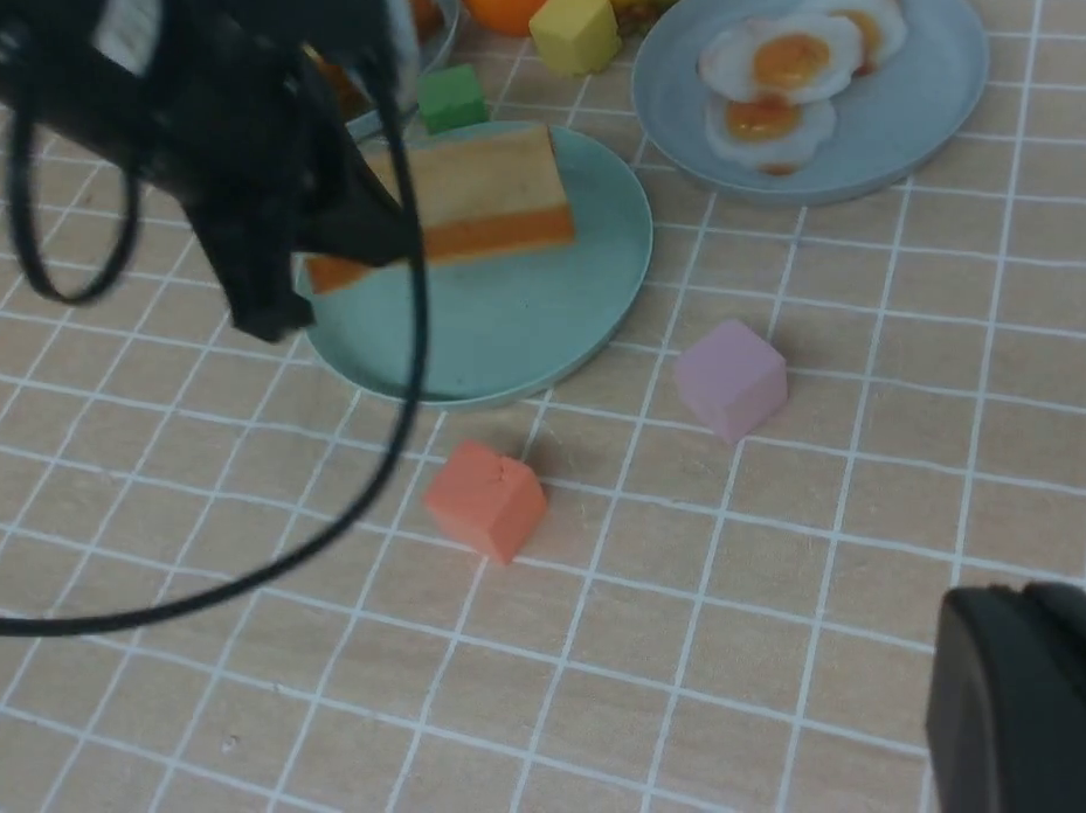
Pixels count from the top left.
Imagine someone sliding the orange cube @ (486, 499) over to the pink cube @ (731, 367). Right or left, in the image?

Right

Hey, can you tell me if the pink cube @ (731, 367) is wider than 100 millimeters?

No

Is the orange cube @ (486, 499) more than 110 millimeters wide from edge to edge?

No

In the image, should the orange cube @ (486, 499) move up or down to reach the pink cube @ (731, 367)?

Up

